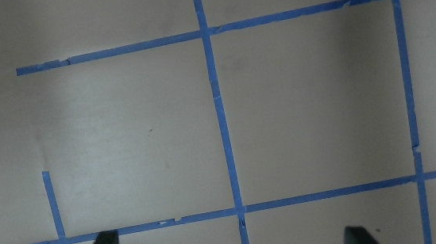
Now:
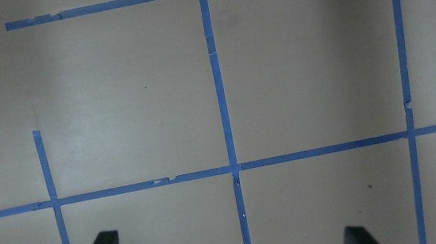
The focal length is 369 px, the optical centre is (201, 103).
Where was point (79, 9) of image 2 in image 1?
[87, 55]
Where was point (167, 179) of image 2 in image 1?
[172, 220]
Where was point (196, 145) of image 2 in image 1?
[201, 187]
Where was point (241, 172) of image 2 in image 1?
[246, 214]
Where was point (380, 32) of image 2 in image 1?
[386, 77]
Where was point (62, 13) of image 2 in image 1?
[70, 59]
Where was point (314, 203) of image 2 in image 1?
out of view
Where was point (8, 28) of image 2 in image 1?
[19, 73]
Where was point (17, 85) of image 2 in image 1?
[27, 128]
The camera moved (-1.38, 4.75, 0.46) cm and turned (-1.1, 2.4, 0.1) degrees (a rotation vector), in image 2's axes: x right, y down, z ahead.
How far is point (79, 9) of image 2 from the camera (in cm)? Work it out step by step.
In image 1: (87, 55)
Lens distortion: small
Without the rotation = (87, 55) rotated by (1.1, -2.4, -0.1) degrees = (69, 47)
Parallax in y = 47 - 9 = 38 px
Pixels from centre = 47 - 103 = -56 px
Depth = (focal length * move down - pixels from centre * move ahead) / parallax = (369 * 4.75 - (-56) * 0.46) / 38 = (1752.75 - (-25.76)) / 38 = 1778.51 / 38 = 46.8 cm
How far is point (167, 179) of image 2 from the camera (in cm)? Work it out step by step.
In image 1: (172, 220)
Lens distortion: small
Without the rotation = (172, 220) rotated by (1.1, -2.4, -0.1) degrees = (157, 213)
Parallax in y = 213 - 179 = 34 px
Pixels from centre = 213 - 103 = 110 px
Depth = (focal length * move down - pixels from centre * move ahead) / parallax = (369 * 4.75 - 110 * 0.46) / 34 = (1752.75 - 50.6) / 34 = 1702.15 / 34 = 50.1 cm
